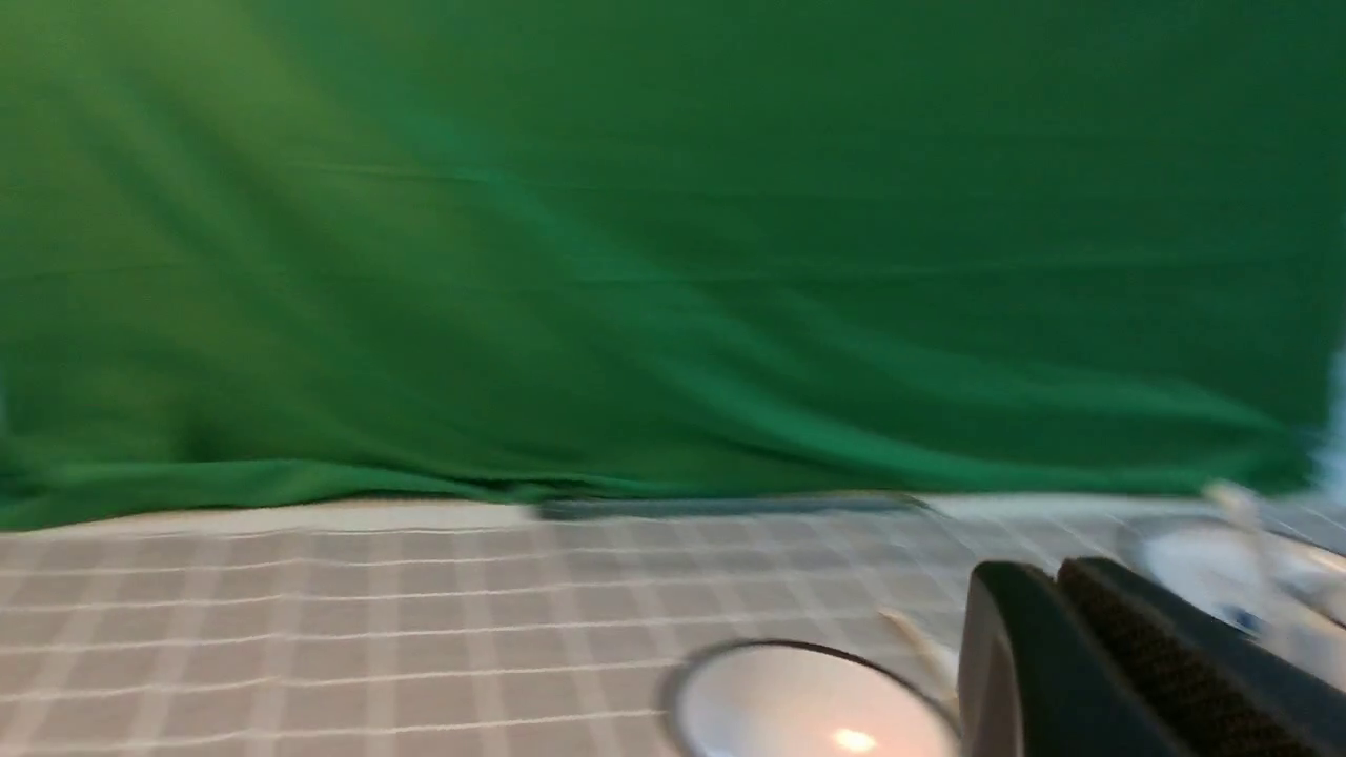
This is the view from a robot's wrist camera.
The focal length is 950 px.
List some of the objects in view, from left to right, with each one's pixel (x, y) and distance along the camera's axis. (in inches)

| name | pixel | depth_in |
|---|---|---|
| green cloth | [253, 252] | 22.6 |
| white plate | [741, 698] | 15.6 |

